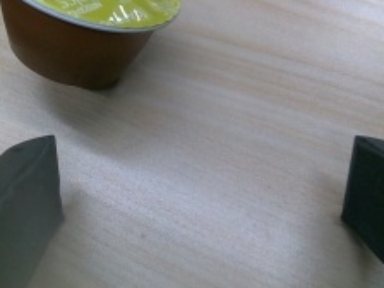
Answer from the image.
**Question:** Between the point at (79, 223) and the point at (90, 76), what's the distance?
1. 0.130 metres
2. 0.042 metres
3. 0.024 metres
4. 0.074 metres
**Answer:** 2.

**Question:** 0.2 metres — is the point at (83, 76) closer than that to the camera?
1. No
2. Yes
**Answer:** 2.

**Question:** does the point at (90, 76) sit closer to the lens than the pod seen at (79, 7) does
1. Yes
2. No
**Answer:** 2.

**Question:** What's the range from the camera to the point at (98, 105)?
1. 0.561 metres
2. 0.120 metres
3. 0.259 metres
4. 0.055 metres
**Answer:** 2.

